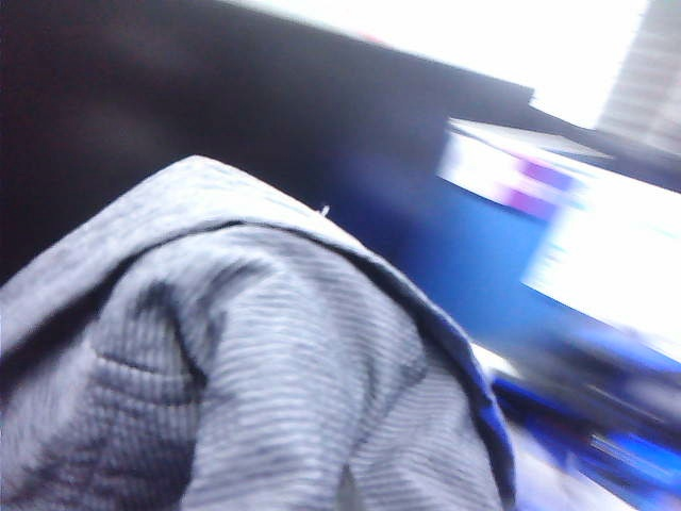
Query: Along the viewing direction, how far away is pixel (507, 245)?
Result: 80.8cm or so.
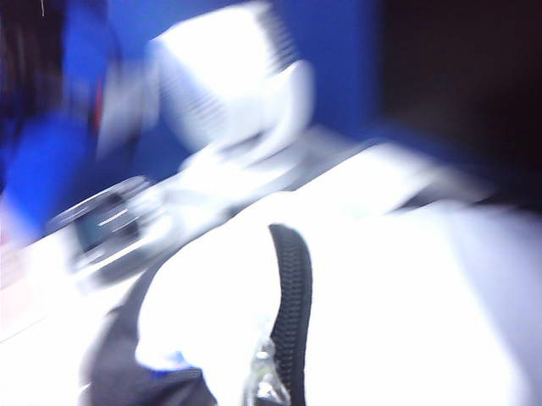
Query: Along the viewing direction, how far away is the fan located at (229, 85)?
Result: 53.9cm or so.
